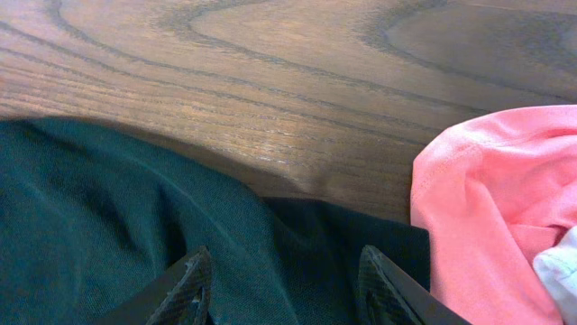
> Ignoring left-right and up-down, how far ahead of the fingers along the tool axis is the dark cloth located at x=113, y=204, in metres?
0.070 metres.
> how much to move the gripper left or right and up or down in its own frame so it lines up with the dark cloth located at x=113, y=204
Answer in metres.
0.100 metres to the left and 0.021 metres down.
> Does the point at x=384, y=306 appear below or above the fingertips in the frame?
Below.
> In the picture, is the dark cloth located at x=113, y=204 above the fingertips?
Yes.
